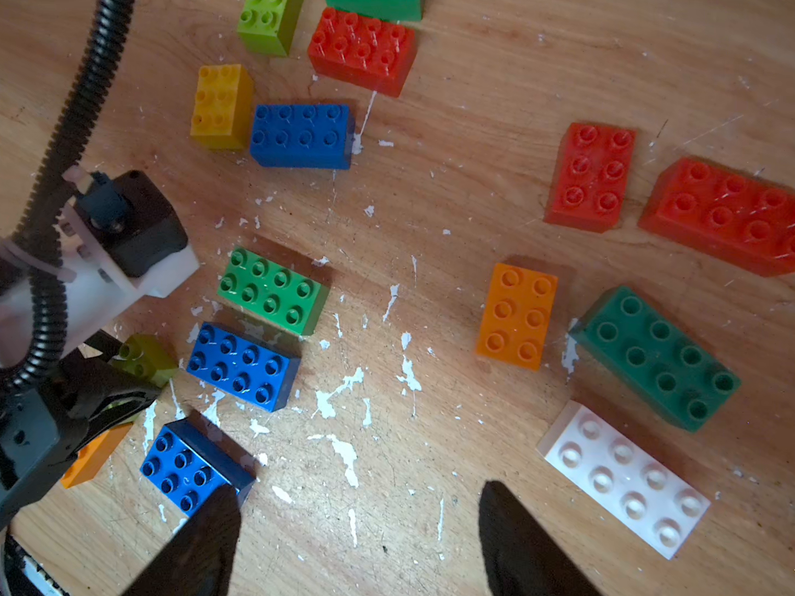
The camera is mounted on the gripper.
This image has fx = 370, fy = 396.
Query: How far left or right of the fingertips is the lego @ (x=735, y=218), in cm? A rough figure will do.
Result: About 18 centimetres to the right, I think.
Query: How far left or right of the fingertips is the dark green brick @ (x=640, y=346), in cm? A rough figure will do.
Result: About 13 centimetres to the right, I think.
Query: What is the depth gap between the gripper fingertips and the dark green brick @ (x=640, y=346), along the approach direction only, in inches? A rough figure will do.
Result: Approx. 4 inches.
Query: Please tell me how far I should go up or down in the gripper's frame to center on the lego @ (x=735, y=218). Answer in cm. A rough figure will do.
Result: Move the gripper 4 centimetres up.
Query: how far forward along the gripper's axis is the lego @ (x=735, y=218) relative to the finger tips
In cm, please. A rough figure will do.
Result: Around 11 centimetres to go.
